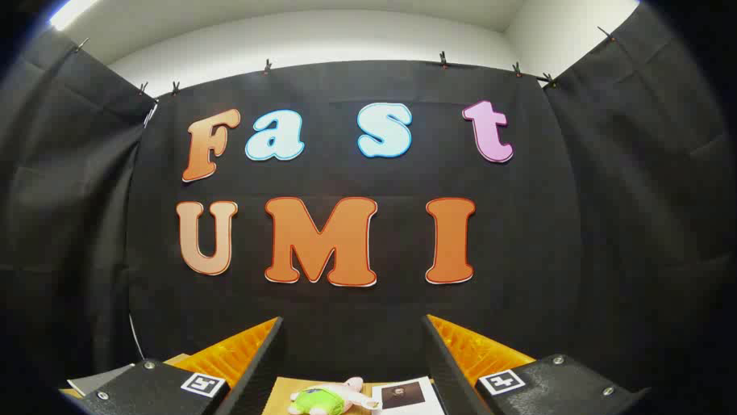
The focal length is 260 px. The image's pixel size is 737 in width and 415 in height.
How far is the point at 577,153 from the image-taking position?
87.7cm

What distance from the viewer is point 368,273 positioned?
77.9cm

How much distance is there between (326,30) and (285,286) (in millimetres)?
1975

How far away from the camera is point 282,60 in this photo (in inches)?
43.12

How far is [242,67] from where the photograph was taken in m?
1.110

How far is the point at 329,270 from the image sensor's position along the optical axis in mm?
790

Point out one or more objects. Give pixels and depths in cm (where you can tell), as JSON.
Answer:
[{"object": "small soft toy", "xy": [326, 401], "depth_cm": 41.9}, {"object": "white booklet", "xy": [409, 408]}]

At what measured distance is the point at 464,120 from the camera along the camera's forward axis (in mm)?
918

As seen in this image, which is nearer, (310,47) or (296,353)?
(296,353)

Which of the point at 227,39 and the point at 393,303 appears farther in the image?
the point at 227,39

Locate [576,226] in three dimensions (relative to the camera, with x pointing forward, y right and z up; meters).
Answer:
(0.797, 0.815, -0.082)

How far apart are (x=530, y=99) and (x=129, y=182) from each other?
1.924 m

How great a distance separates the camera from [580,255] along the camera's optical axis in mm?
765

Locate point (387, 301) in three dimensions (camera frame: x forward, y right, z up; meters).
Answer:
(0.756, 0.060, -0.327)

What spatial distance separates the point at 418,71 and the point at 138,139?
55.02 inches

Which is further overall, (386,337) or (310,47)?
(310,47)

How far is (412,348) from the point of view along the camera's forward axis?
71.3cm

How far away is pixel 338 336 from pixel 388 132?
2.641 feet
